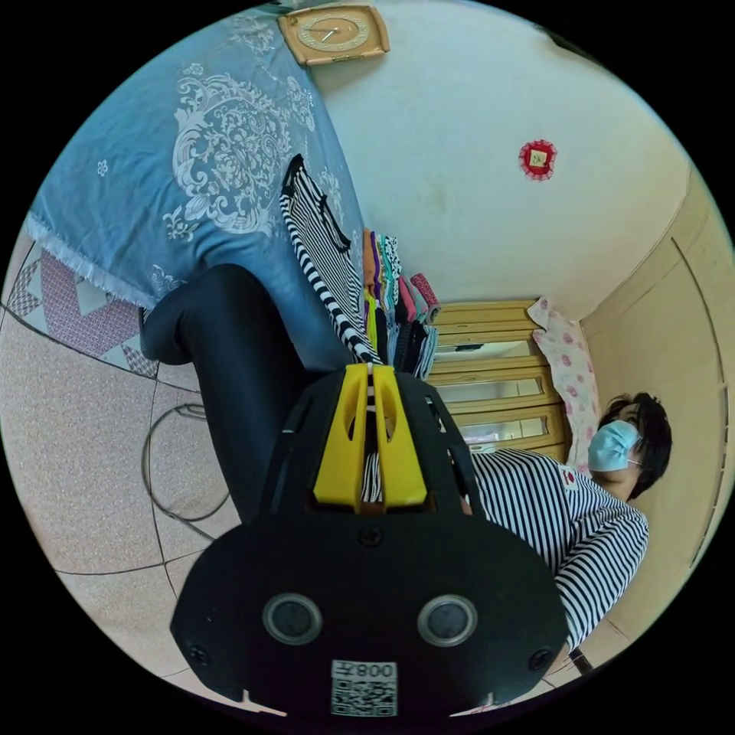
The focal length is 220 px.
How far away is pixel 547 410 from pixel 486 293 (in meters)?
2.079

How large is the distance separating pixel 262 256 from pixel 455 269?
2.812 m

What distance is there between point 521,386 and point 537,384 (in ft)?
0.939

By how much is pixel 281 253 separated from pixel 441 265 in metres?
2.589

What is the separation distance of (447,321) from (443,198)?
74.45 inches

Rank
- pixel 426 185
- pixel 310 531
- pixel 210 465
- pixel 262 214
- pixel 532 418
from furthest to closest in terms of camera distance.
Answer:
pixel 532 418, pixel 426 185, pixel 210 465, pixel 262 214, pixel 310 531

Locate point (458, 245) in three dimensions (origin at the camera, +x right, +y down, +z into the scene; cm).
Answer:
(107.8, -154.4, 219.9)

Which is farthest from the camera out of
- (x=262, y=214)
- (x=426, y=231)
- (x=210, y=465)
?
(x=426, y=231)

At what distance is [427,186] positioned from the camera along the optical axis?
1.496 metres

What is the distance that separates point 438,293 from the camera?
3.171 m

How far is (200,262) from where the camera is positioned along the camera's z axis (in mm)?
390

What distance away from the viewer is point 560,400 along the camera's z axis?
8.208ft

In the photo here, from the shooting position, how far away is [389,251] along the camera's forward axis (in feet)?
5.878

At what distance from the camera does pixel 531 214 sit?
5.075 feet

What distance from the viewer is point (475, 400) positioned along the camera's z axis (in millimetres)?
2902

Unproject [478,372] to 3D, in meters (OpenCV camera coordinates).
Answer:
(1.612, -0.020, 2.962)

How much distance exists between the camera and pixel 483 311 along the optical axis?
123.20 inches

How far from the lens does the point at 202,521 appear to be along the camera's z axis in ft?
2.962

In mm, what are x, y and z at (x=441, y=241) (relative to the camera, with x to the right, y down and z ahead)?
(841, -1544, 2165)

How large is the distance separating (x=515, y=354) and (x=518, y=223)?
1969mm

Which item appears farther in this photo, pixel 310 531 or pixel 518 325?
pixel 518 325

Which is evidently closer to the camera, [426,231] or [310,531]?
[310,531]

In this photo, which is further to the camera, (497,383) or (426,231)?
(497,383)
